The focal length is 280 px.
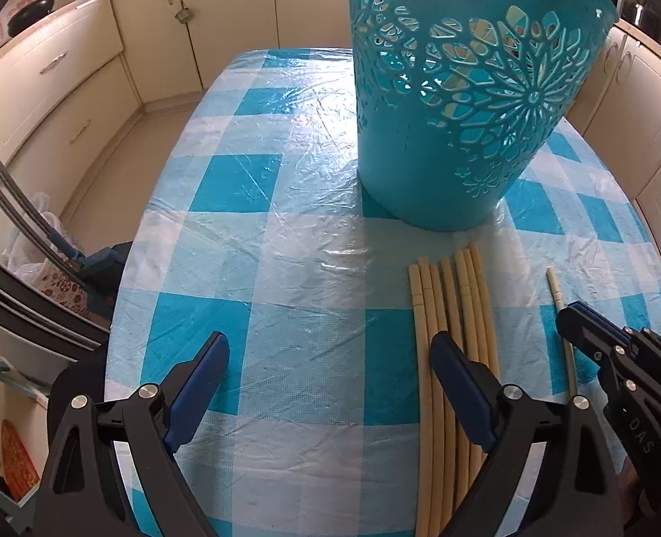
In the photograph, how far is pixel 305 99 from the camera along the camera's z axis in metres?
0.220

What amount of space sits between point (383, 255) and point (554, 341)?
0.394 ft

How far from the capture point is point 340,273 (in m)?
0.141

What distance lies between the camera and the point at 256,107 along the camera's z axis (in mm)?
214

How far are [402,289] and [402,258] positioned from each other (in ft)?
0.059

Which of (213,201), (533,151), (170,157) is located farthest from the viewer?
(170,157)

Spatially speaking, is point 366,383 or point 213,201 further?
point 213,201

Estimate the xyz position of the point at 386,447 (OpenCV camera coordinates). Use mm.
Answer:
(25, 78, 100)

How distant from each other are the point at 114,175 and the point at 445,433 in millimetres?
1235

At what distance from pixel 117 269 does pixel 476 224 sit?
52.8cm

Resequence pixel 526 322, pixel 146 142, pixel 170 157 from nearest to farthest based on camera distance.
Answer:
pixel 526 322, pixel 170 157, pixel 146 142

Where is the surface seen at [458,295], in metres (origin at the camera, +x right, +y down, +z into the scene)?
(0.068, 0.015, 0.135)

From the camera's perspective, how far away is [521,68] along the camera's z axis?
0.056 meters

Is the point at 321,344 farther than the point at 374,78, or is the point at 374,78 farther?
the point at 321,344

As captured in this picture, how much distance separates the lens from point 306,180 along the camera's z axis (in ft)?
0.562

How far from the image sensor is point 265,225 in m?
0.154

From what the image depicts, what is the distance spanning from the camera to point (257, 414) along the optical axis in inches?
4.17

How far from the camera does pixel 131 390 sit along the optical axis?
0.340 feet

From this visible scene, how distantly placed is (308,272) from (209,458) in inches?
4.16

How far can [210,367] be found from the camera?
9.4 centimetres

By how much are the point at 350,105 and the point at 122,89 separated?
1.271 m

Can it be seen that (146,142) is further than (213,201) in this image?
Yes

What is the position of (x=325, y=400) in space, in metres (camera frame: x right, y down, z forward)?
(-0.002, 0.058, 0.111)
